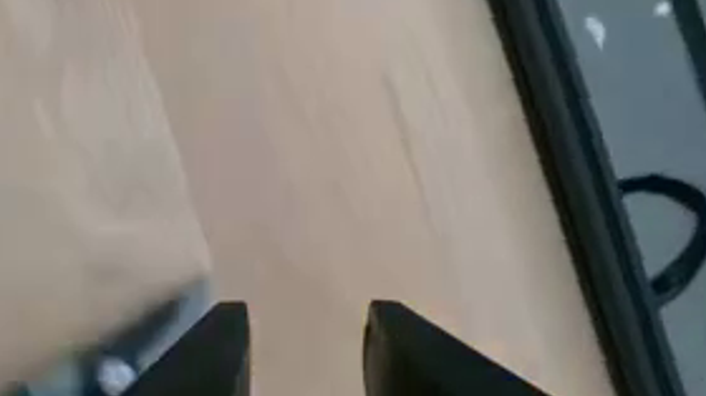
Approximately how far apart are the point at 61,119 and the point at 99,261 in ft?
0.18

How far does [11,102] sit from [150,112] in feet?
0.17

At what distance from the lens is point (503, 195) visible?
0.36 metres

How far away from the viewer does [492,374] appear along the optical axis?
0.270 feet

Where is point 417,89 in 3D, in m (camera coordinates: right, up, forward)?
(0.026, 0.046, 0.353)

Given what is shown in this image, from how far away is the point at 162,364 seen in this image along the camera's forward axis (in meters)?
0.08

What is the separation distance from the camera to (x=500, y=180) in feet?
1.20

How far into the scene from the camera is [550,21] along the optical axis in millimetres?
372

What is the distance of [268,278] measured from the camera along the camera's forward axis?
0.31m

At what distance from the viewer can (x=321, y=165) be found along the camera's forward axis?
0.33 meters

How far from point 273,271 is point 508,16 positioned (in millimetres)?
158

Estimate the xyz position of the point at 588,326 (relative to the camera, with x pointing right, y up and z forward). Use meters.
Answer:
(0.101, -0.056, 0.375)

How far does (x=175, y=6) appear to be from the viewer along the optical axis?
309mm

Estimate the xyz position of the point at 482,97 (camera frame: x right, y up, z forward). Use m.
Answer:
(0.055, 0.044, 0.368)

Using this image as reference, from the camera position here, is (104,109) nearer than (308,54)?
Yes

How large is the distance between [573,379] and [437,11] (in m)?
0.17

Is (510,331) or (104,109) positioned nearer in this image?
(104,109)

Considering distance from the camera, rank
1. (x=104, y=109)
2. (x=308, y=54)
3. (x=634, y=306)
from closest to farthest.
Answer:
(x=104, y=109) → (x=308, y=54) → (x=634, y=306)

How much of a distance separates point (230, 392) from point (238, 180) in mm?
239

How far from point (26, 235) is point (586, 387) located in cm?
24.5

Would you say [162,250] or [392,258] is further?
[392,258]

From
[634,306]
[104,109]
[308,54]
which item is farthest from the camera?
[634,306]

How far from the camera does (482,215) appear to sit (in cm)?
35.9
